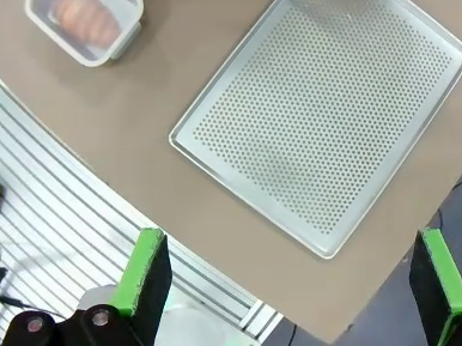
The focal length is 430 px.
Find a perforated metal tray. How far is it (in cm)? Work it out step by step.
Location: (323, 101)
Edge pixels: (244, 38), (404, 158)
Apparent size = √((404 - 244)² + (158 - 38)²) = 200 px
Real size ≈ 30.8 cm
Depth = focal length × real size / apparent size = 430 × 30.8 / 200 = 66.2 cm
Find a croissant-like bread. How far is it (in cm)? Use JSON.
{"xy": [86, 14], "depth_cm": 60.5}
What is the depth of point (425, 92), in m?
0.661
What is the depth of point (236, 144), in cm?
64.3
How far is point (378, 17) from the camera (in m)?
0.668
